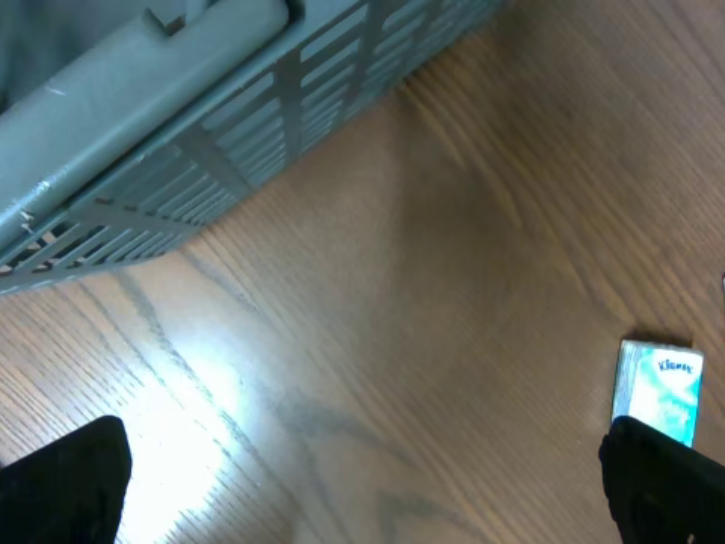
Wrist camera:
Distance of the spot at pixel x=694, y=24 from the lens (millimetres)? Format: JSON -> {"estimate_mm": 385}
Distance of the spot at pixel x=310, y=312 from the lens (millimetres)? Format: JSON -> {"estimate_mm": 352}
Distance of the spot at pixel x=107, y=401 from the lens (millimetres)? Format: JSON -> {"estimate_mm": 337}
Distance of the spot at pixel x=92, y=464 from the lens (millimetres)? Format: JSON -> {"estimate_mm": 87}
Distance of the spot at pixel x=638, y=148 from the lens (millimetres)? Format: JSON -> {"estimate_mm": 378}
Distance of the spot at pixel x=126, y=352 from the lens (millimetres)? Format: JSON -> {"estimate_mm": 339}
